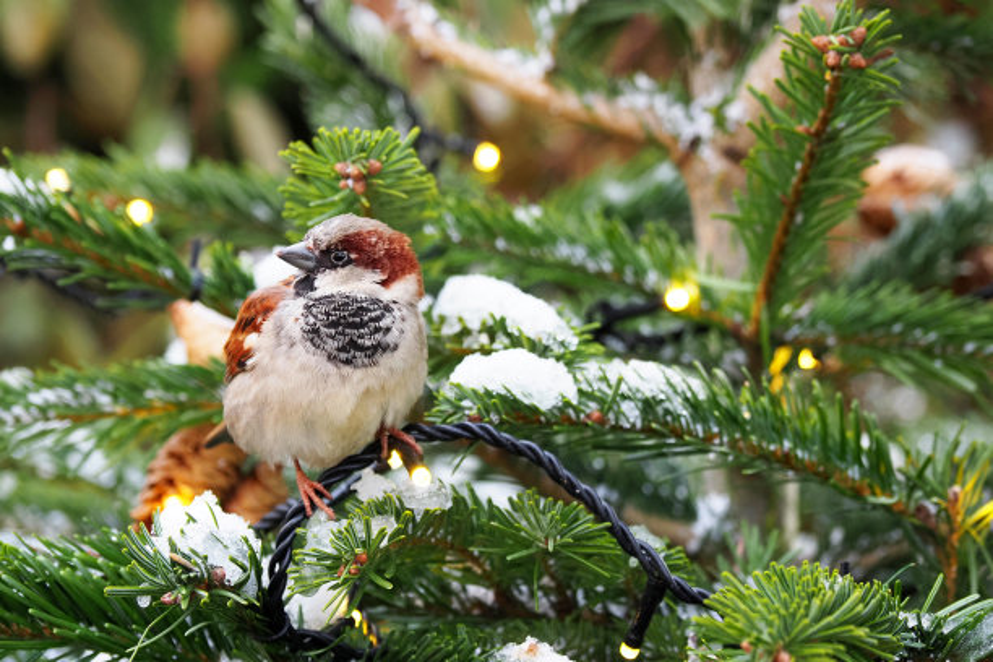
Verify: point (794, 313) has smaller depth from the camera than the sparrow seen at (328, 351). no
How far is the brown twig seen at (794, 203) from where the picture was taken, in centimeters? 61.4 centimeters
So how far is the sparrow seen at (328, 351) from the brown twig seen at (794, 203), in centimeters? 21.0 centimeters
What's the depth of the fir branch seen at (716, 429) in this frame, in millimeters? 569 millimeters
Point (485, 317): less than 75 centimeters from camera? yes
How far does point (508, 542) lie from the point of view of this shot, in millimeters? 527 millimeters
